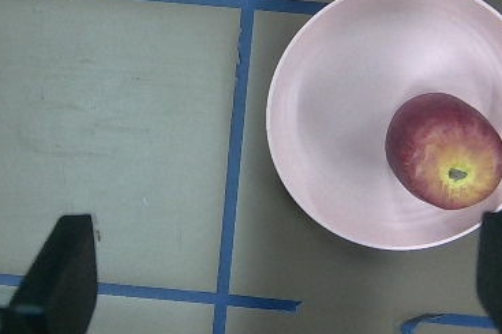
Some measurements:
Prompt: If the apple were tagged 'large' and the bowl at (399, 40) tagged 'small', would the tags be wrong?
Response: yes

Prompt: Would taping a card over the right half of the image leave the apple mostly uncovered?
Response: no

